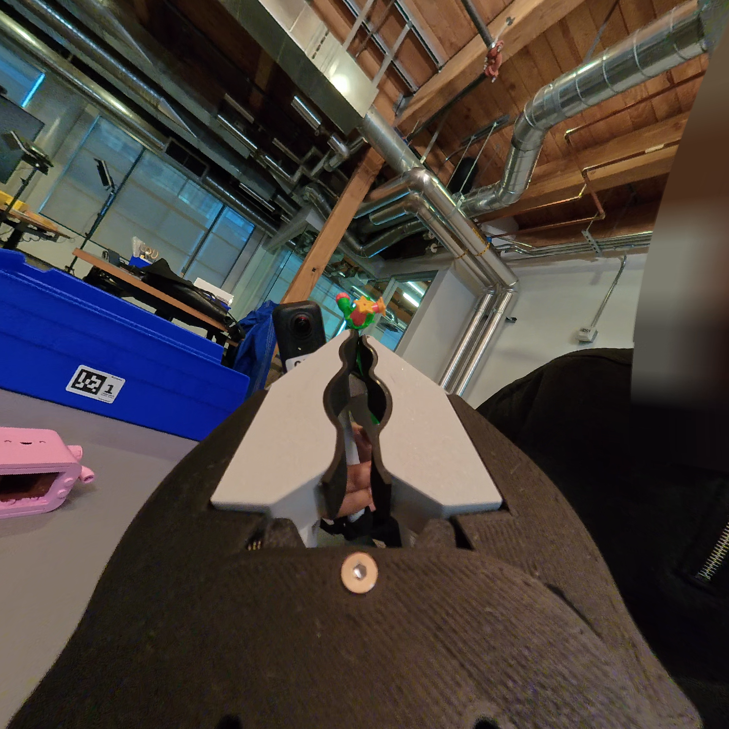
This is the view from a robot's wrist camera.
Question: Where along the depth axis is the grey table at x=98, y=493, counting from the camera? Measure in centimetres. Leave out the unit.
Answer: 23

Question: Where along the depth axis is pixel x=559, y=387, counting from the camera? Measure in centimetres. Leave out the unit.
Answer: 36

Question: Where along the depth axis is pixel x=158, y=127, counting from the camera? Measure in centimetres. Leave out the unit.
Answer: 496

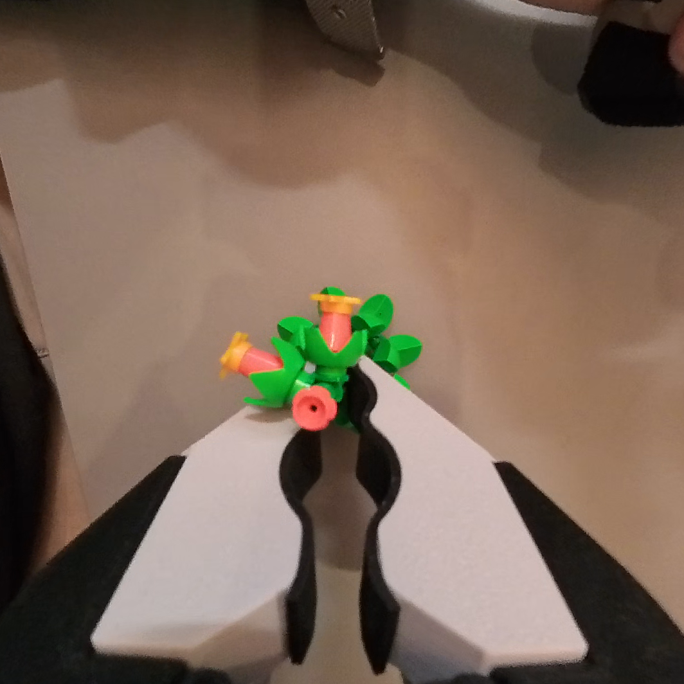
Question: Where along the depth axis is the small lego plant at x=326, y=350, counting from the camera? Measure in centimetres. Leave out the unit.
Answer: 11

Question: Where along the depth axis is the grey table at x=594, y=323, counting from the camera? Measure in centimetres. Leave out the unit.
Answer: 19

Question: Where along the depth axis is pixel x=190, y=278, counting from the camera? Measure in centimetres. Leave out the unit.
Answer: 20

